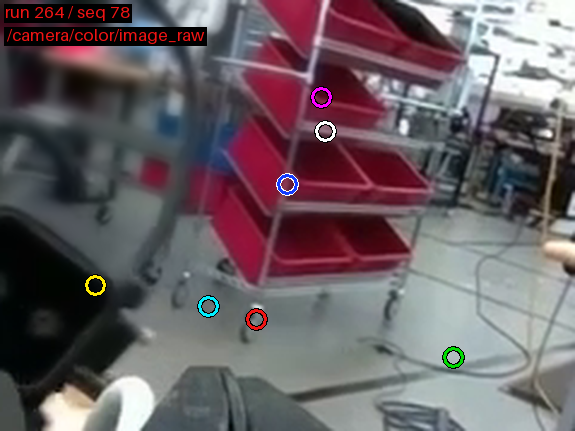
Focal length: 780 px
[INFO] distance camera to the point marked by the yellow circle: 0.7 ft
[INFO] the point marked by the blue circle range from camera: 10.6 ft
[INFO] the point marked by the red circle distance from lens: 11.0 ft
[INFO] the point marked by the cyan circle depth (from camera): 11.7 ft
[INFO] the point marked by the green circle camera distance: 12.1 ft
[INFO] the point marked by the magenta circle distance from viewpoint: 10.9 ft
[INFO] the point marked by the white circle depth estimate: 10.8 ft
